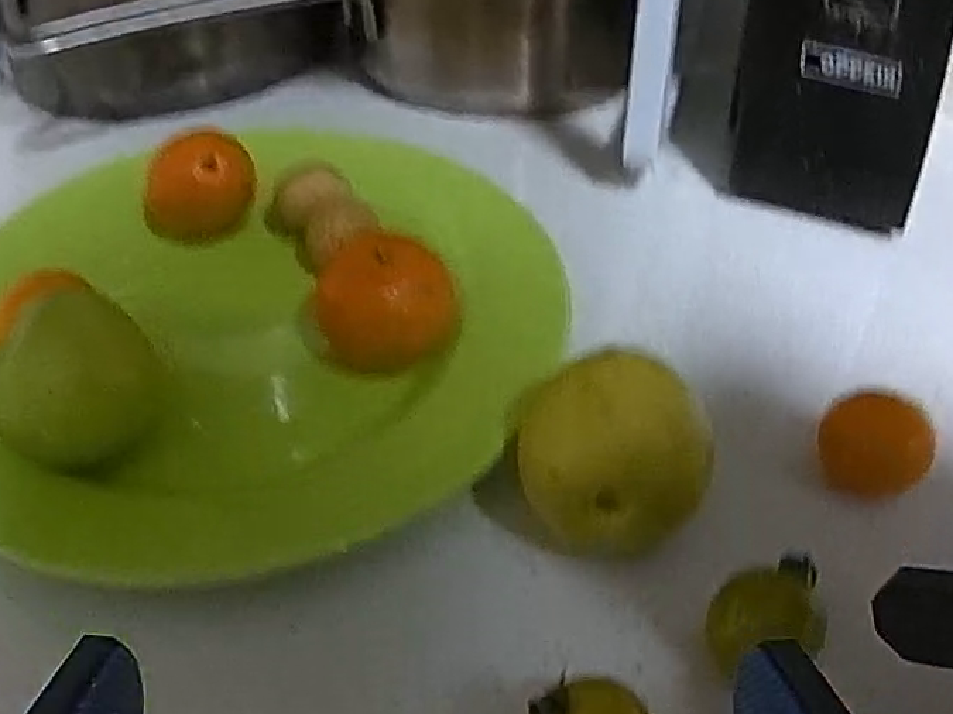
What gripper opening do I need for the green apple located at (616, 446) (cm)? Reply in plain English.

Just about 4.7 cm.

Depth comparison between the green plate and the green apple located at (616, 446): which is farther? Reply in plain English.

The green plate is the more distant one.

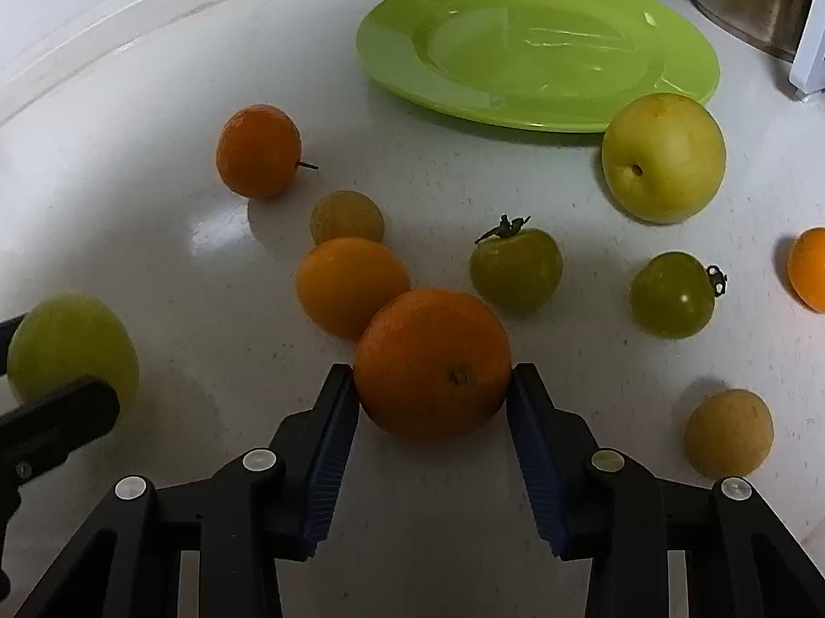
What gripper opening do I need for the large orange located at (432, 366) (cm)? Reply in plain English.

Just about 3.9 cm.

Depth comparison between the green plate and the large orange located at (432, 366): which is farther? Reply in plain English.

The green plate is the more distant one.

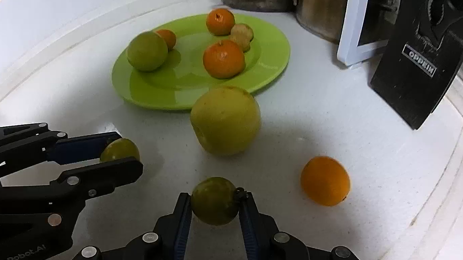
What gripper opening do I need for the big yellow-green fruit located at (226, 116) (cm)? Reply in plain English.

Just about 4.8 cm.

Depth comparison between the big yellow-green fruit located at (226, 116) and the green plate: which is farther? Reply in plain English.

The green plate is the more distant one.

